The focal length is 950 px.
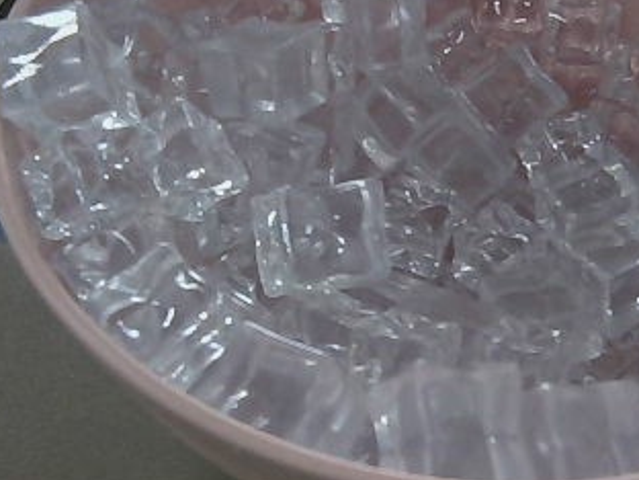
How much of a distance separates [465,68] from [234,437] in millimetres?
148

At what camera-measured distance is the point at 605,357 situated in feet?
0.718

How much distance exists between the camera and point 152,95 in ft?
0.725

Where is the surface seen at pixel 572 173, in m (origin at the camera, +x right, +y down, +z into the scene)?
(0.066, -0.017, 0.245)

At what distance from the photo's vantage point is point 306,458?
0.145m

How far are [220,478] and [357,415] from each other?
9.1 centimetres

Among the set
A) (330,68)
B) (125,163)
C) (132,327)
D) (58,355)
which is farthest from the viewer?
(58,355)

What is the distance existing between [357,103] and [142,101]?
0.063m

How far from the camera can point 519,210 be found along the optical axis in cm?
24.7

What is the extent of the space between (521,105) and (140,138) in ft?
0.359

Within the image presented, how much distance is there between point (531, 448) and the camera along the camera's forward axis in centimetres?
16.4

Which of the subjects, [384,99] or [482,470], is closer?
[482,470]

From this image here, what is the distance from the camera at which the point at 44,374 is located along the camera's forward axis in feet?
0.870

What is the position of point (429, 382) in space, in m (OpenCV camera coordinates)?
(0.019, 0.025, 0.168)

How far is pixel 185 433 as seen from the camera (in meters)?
0.162

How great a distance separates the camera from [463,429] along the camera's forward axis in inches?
6.45

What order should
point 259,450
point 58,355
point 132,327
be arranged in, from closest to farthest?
point 259,450
point 132,327
point 58,355

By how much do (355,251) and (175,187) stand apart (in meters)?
0.041

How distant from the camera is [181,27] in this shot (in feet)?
0.792

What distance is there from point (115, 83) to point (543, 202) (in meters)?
0.110

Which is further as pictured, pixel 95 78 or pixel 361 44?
pixel 361 44

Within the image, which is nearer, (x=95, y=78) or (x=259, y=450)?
(x=259, y=450)

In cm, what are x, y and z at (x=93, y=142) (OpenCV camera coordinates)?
(-4.5, -1.9, 19.4)
